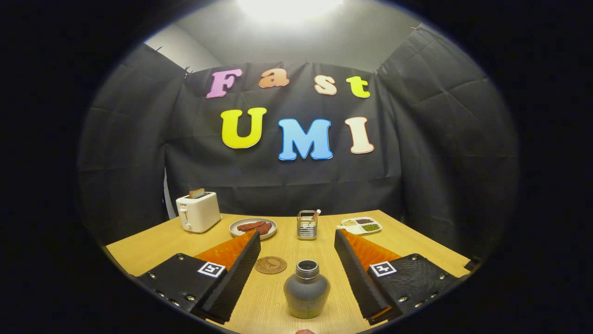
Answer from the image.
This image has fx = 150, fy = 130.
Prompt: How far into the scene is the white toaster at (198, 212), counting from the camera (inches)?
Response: 20.7 inches.

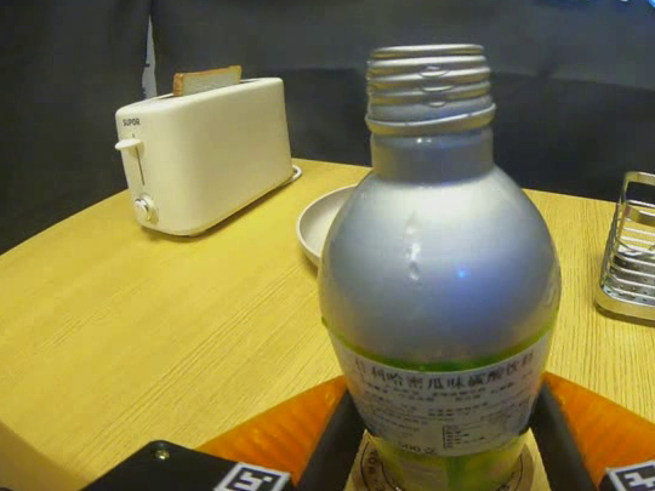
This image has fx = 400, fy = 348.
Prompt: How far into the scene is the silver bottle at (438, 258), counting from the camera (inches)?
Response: 2.9 inches.

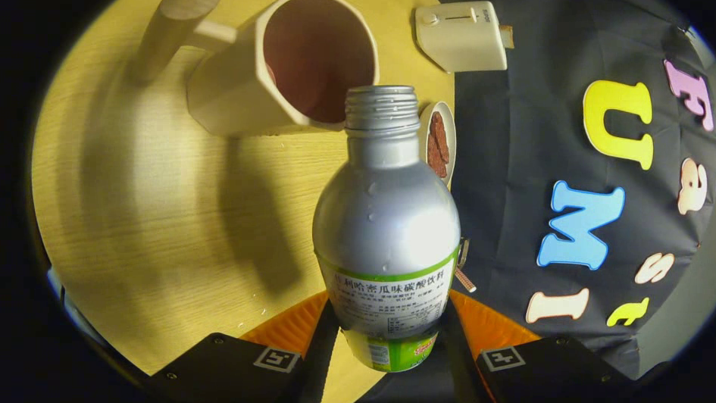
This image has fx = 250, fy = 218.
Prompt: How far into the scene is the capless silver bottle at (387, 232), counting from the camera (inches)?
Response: 3.1 inches.

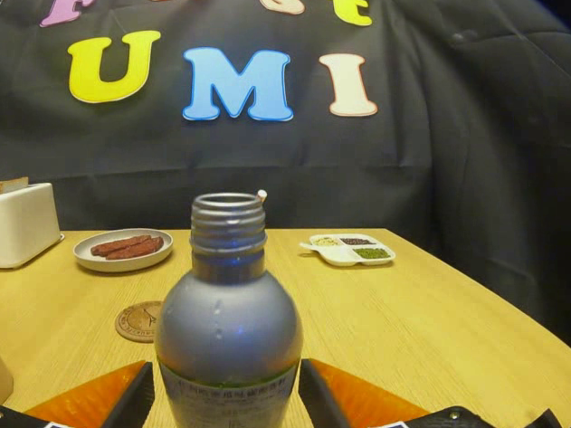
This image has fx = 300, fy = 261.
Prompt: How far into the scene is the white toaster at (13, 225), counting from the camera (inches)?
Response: 16.0 inches.

